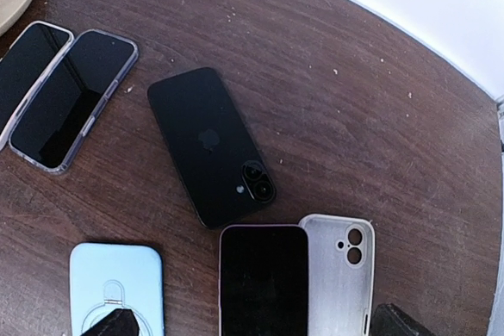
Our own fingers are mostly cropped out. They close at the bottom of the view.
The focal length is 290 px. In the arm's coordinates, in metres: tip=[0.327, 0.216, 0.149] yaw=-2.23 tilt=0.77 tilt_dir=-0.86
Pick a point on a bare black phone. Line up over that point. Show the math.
Bare black phone: pixel (214, 144)
Where the gripper would land: (222, 296)
Error right in the picture ≈ -0.007 m
Error up in the picture ≈ 0.127 m
Picture right, in the arm's axes = (cos(yaw), sin(yaw)) = (cos(-2.23), sin(-2.23)) = (-0.612, -0.790)
Picture up, in the arm's axes = (-sin(yaw), cos(yaw)) = (0.790, -0.612)
Move = error right × picture right + error up × picture up = -0.007 × (-0.612, -0.790) + 0.127 × (0.790, -0.612) = (0.105, -0.072) m
Target = tip + move = (0.327, 0.216) + (0.105, -0.072) = (0.432, 0.144) m
Length of the move = √(0.105² + (-0.072)²) = 0.127 m
Lined up before moving (within 0.02 m)? 0.127 ≥ 0.02, so no
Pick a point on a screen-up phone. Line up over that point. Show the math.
Screen-up phone: pixel (262, 298)
Where the gripper would land: (222, 296)
Error right in the picture ≈ 0.031 m
Error up in the picture ≈ -0.001 m
Picture right, in the arm's axes = (cos(yaw), sin(yaw)) = (cos(-2.23), sin(-2.23)) = (-0.612, -0.790)
Picture up, in the arm's axes = (-sin(yaw), cos(yaw)) = (0.790, -0.612)
Move = error right × picture right + error up × picture up = 0.031 × (-0.612, -0.790) + (-0.001) × (0.790, -0.612) = (-0.020, -0.024) m
Target = tip + move = (0.327, 0.216) + (-0.020, -0.024) = (0.307, 0.192) m
Length of the move = √((-0.020)² + (-0.024)²) = 0.031 m
Lined up before moving (within 0.02 m)? 0.031 ≥ 0.02, so no
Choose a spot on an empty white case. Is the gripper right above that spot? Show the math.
Empty white case: pixel (339, 295)
Where the gripper would land: (222, 296)
Error right in the picture ≈ 0.105 m
Error up in the picture ≈ -0.005 m
Picture right, in the arm's axes = (cos(yaw), sin(yaw)) = (cos(-2.23), sin(-2.23)) = (-0.612, -0.790)
Picture up, in the arm's axes = (-sin(yaw), cos(yaw)) = (0.790, -0.612)
Move = error right × picture right + error up × picture up = 0.105 × (-0.612, -0.790) + (-0.005) × (0.790, -0.612) = (-0.068, -0.080) m
Target = tip + move = (0.327, 0.216) + (-0.068, -0.080) = (0.259, 0.136) m
Length of the move = √((-0.068)² + (-0.080)²) = 0.105 m
Lined up (within 0.02 m)? 0.105 ≥ 0.02, so no
